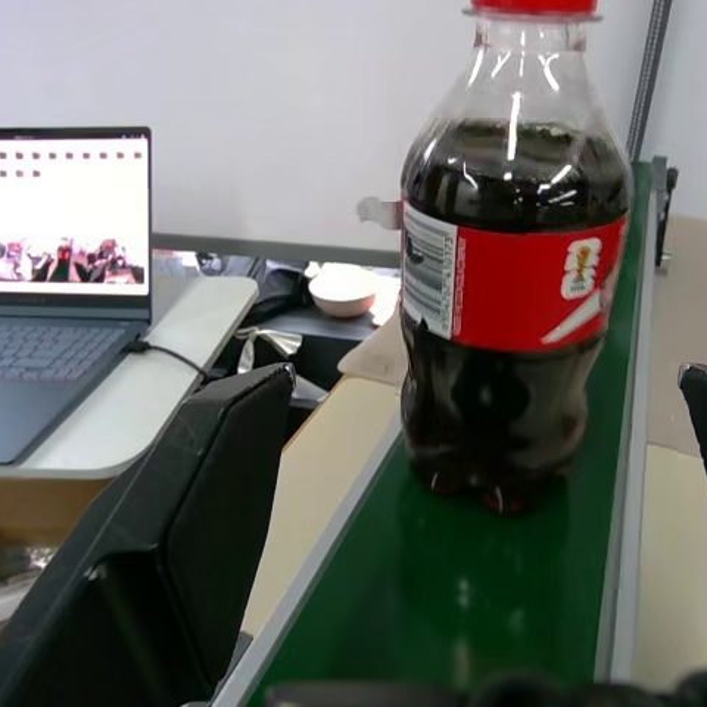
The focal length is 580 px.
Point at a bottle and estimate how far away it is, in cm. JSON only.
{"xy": [519, 180], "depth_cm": 14.5}
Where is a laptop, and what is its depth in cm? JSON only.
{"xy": [61, 195], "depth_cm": 67.6}
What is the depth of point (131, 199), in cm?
68.4
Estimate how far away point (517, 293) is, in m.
0.153
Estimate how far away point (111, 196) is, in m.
0.680
